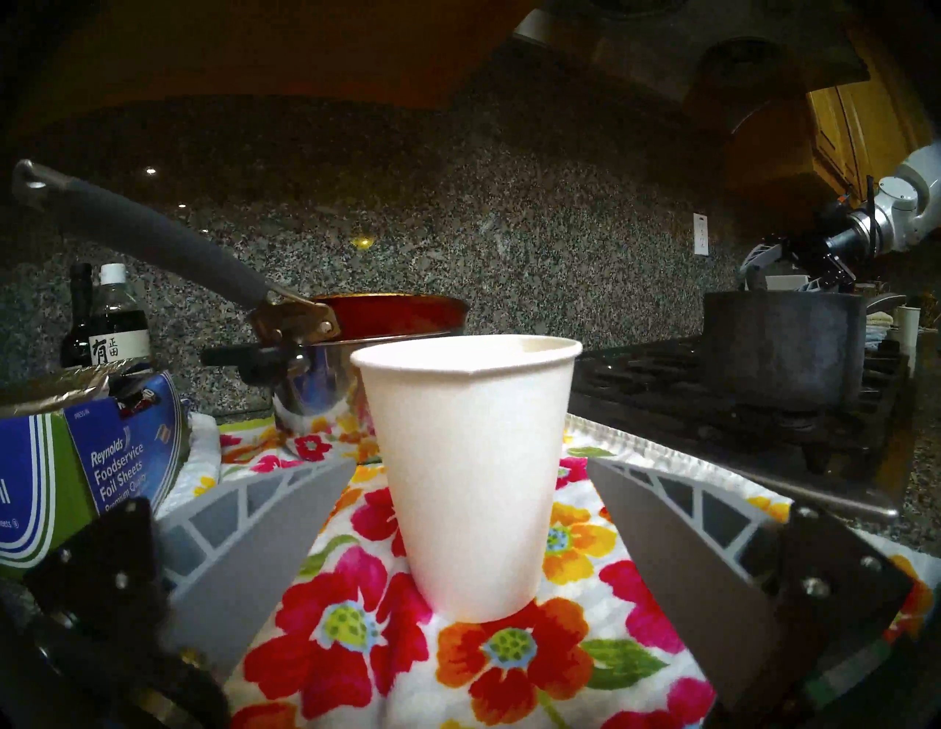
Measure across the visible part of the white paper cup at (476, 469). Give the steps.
Physical span ≈ 12.6 cm
Edge pixels: (465, 336), (490, 621)
Apparent span = √((490 − 465)² + (621 − 336)²) = 286 px
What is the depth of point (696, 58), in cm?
62.0
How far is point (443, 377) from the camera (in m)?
0.104
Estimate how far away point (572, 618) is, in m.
0.131
